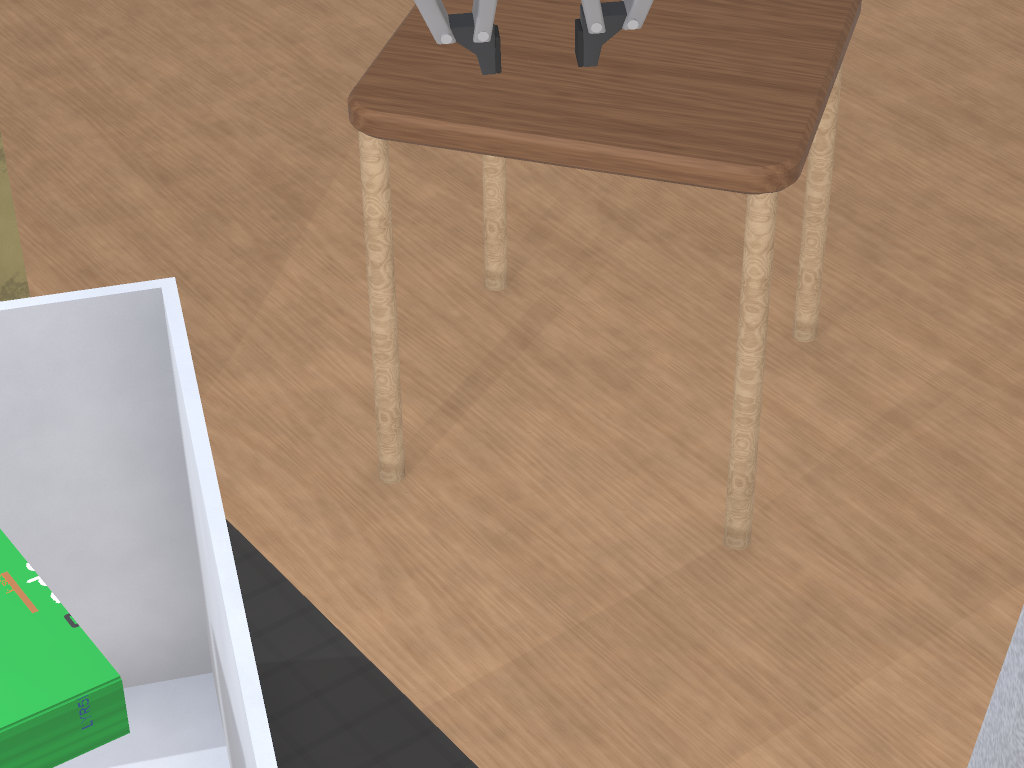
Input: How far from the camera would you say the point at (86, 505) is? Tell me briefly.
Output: Around 90.4 cm.
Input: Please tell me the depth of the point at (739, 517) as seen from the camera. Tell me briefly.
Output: The camera is 215.5 cm from the point at (739, 517).
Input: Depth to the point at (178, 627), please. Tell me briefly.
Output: Roughly 95.8 cm from the viewpoint.
